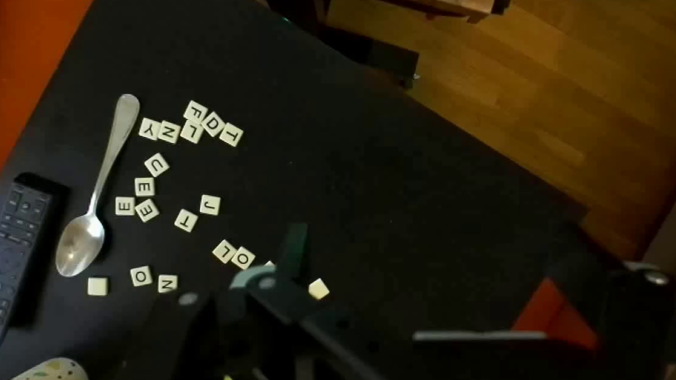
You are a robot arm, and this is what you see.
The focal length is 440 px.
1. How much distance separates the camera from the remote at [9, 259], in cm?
Close to 46.0 cm.
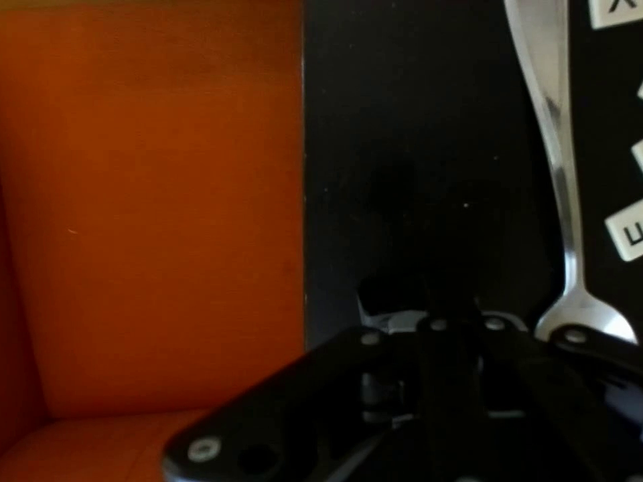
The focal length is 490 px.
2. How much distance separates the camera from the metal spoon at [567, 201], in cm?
Close to 17.6 cm.
